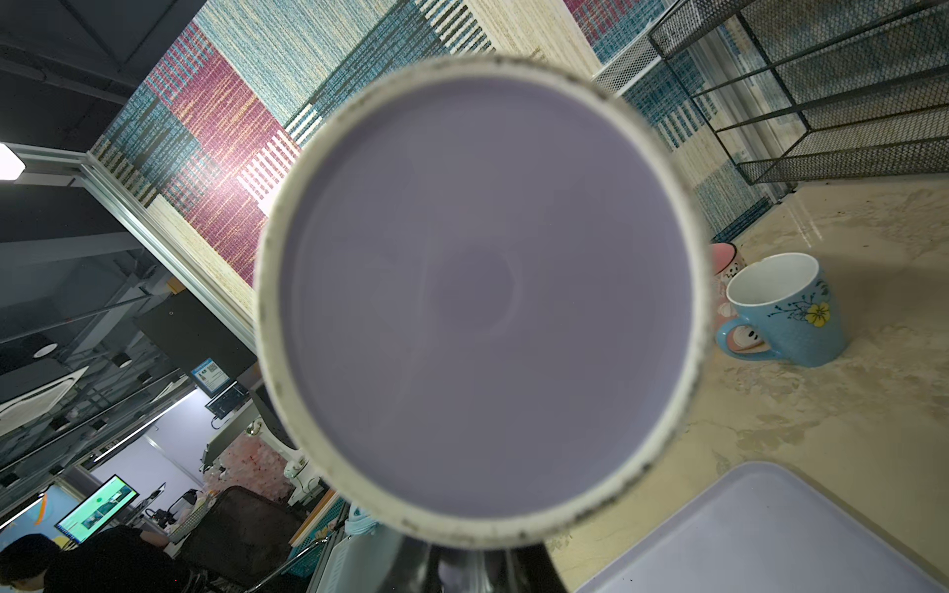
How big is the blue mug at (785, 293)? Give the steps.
True size ~ 11.3 cm
Endpoints: (779, 358), (790, 253)
Size in the image = sqrt((790 - 779)**2 + (358 - 253)**2) = 106 px
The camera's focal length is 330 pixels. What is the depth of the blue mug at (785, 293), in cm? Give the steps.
Depth = focal length * true size / size in the image = 330 * 11.3 / 106 = 35.2 cm
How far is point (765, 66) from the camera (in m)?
0.547
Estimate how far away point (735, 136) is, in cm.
66.3
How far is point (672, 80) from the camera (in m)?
0.639
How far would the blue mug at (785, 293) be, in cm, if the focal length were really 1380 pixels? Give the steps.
Depth = focal length * true size / size in the image = 1380 * 11.3 / 106 = 147.1 cm
